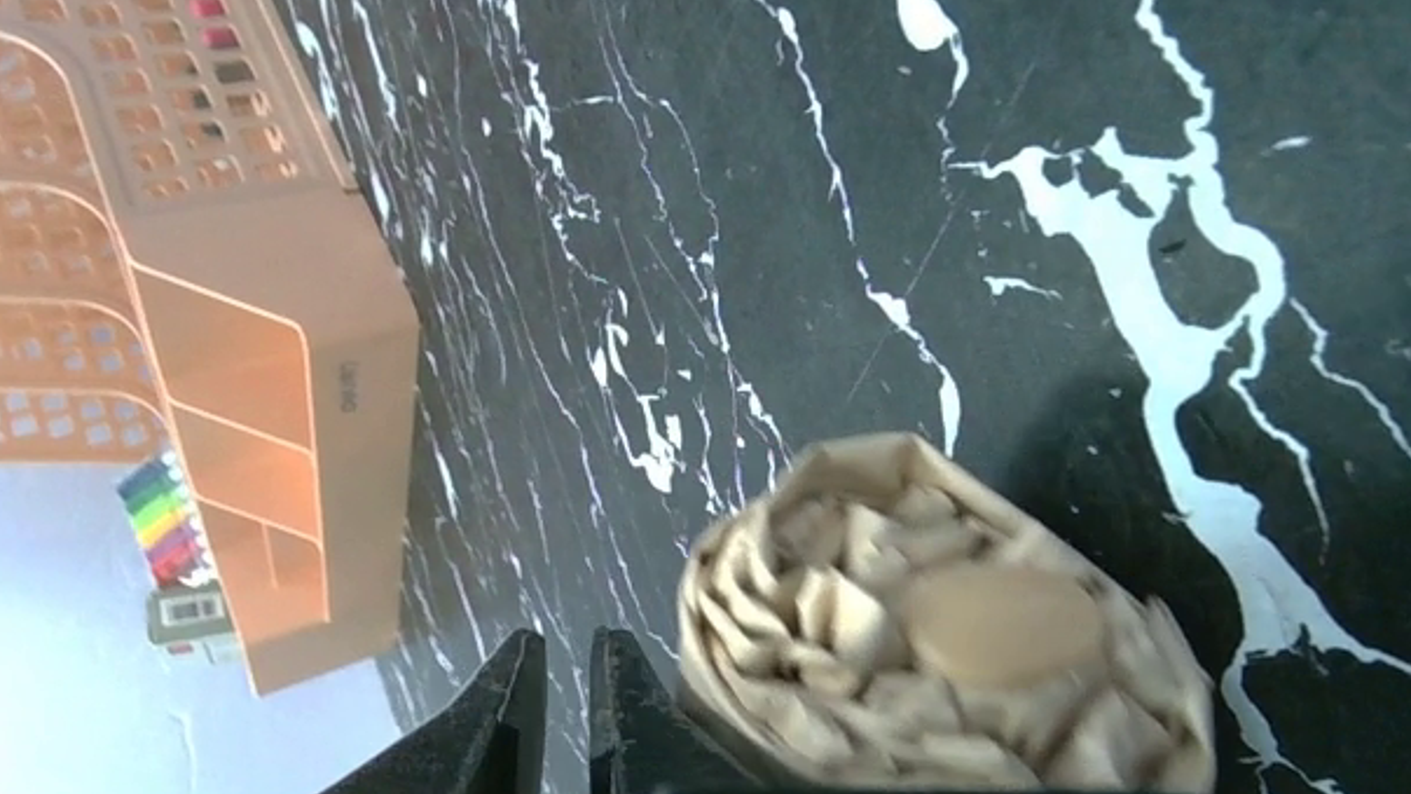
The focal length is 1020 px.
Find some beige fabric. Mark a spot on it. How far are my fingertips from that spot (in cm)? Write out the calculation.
Where the fingertips would meet: pixel (563, 651), depth: about 14.9 cm
Beige fabric: pixel (916, 647), depth: about 10.8 cm
Ahead = object depth - fingertip depth = 10.8 - 14.9 = -4.1 cm
Right of the fingertips: about 4.0 cm
Down from the fingertips: about -0.5 cm
Distance = sqrt(ahead^2 + right^2 + down^2) = sqrt((-4.1)^2 + 4.0^2 + (-0.5)^2) = 5.7 cm
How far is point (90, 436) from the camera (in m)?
0.662
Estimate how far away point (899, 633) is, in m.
0.109
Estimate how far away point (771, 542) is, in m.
0.118
